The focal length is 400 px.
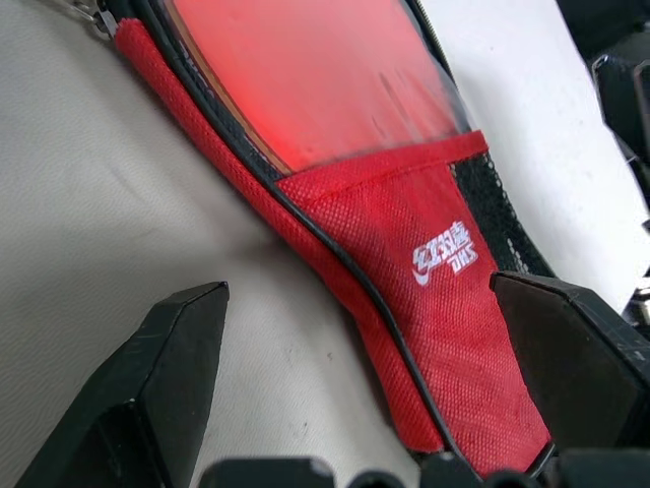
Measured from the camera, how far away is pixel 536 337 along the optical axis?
8.4 centimetres

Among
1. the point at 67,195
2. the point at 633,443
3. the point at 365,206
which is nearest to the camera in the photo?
the point at 633,443

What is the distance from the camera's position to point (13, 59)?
0.09m

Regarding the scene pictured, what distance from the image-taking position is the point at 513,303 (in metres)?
0.10

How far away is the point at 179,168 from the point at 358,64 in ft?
0.26

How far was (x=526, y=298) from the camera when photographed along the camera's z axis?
90 mm

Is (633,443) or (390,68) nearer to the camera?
(633,443)

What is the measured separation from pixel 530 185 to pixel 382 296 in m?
0.20

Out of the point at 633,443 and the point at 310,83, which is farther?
the point at 310,83

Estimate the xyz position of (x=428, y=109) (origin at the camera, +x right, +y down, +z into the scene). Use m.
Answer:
(0.046, -0.061, 0.179)

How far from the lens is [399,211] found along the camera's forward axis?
0.13 metres

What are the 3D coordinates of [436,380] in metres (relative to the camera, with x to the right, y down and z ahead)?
(0.034, 0.042, 0.123)

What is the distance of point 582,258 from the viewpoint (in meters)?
0.29

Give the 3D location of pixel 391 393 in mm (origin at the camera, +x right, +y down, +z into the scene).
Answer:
(21, 46, 124)

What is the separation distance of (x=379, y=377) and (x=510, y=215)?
0.11 m

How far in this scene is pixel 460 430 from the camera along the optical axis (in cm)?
12.4

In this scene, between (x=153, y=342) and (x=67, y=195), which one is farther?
(x=67, y=195)

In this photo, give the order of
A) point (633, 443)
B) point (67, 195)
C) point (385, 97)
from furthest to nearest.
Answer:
1. point (385, 97)
2. point (67, 195)
3. point (633, 443)

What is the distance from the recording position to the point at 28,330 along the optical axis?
82mm

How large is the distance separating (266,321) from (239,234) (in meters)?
0.03

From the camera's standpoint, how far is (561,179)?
305mm

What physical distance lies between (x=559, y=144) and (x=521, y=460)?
10.87 inches

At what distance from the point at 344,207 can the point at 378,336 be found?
0.132 ft
